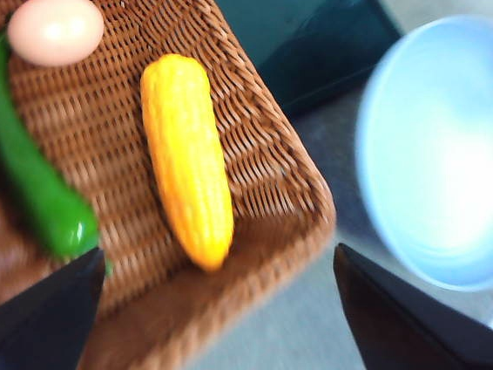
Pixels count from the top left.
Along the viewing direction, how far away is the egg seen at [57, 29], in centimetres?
Close to 24.8 centimetres.
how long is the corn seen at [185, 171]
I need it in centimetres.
It's 14.0 centimetres long.
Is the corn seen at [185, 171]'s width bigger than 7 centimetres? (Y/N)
N.
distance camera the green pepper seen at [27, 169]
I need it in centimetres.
I'd estimate 21.3 centimetres.
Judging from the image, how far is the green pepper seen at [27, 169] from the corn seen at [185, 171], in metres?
Around 0.086 metres, point to point.
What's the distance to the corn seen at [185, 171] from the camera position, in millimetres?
About 236 millimetres from the camera.
